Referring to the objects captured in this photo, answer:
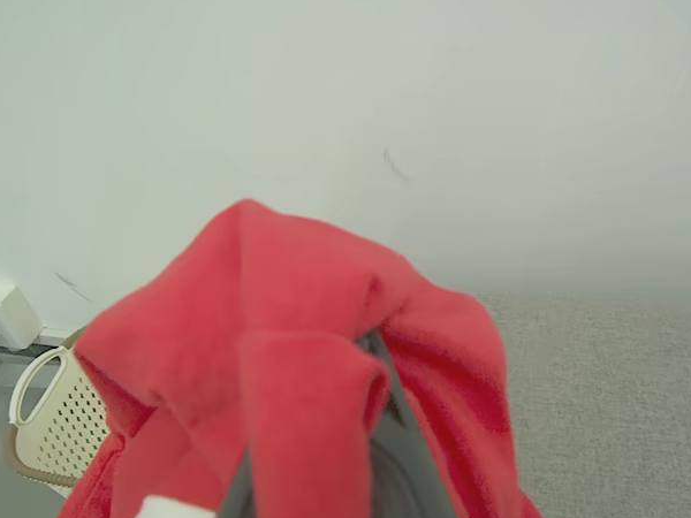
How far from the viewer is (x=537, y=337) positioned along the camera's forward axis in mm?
342

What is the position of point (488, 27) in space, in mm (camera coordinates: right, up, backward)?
(88, 143, -355)

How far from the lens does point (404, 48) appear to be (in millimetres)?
374

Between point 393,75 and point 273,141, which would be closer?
point 393,75

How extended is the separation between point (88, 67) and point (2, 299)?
34.4 centimetres

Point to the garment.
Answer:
(245, 324)

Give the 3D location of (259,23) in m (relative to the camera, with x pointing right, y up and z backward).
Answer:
(-0.059, 0.160, -0.386)

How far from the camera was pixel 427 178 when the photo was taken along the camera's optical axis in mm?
428

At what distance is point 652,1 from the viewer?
32.6cm

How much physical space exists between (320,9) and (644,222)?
0.882 feet

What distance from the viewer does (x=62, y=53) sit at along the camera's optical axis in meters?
0.433

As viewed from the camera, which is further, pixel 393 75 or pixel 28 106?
pixel 28 106

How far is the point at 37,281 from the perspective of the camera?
61.7 centimetres

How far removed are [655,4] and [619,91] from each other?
2.06 inches

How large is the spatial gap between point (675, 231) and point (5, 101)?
1.790 feet

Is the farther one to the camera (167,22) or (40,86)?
(40,86)

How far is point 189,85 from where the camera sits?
1.399 ft

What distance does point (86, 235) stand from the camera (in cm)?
55.0
